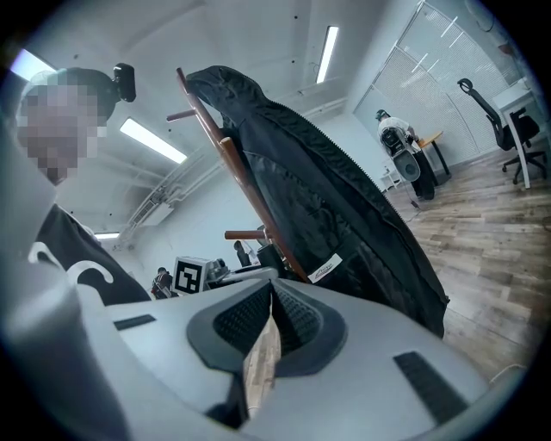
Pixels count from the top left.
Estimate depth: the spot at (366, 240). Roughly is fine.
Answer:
Roughly 15 cm from the viewpoint.
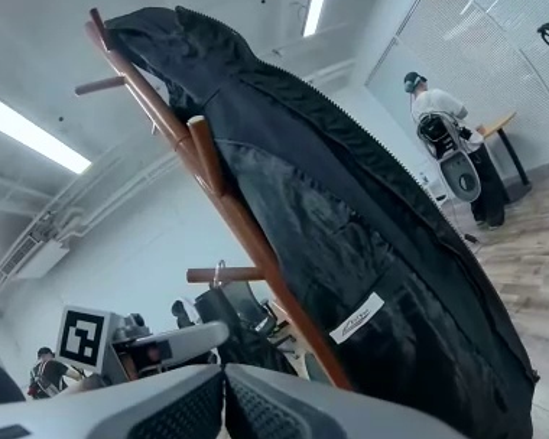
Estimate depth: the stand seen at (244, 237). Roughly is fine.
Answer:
Roughly 26 cm from the viewpoint.
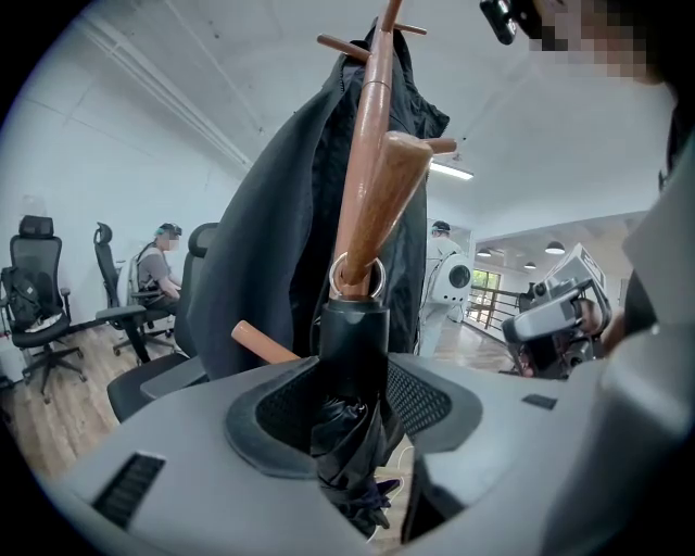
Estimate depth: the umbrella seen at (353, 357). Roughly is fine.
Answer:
Roughly 9 cm from the viewpoint.
